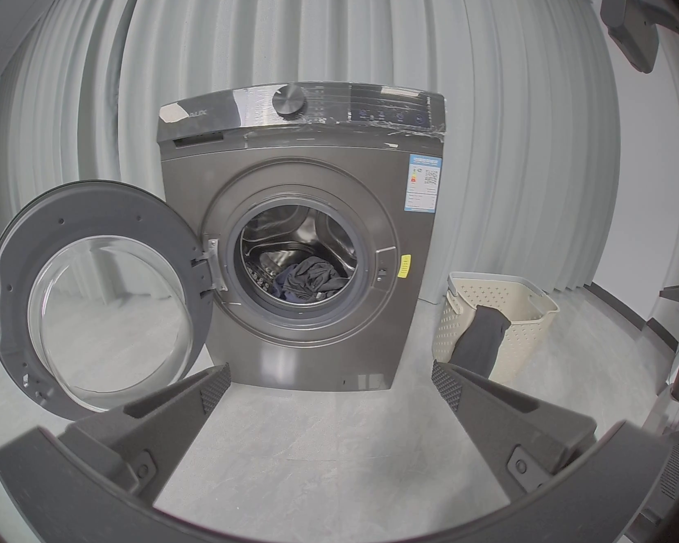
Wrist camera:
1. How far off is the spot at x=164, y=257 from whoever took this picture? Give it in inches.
Approximately 12.6 inches.
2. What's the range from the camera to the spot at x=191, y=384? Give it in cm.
Approximately 7.2 centimetres.
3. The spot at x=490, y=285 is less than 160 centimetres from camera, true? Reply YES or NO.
YES.
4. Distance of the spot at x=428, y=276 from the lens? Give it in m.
Approximately 1.126 metres.
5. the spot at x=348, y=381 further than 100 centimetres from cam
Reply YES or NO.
NO.
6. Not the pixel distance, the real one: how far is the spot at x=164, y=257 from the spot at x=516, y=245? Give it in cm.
Approximately 158.0 centimetres.
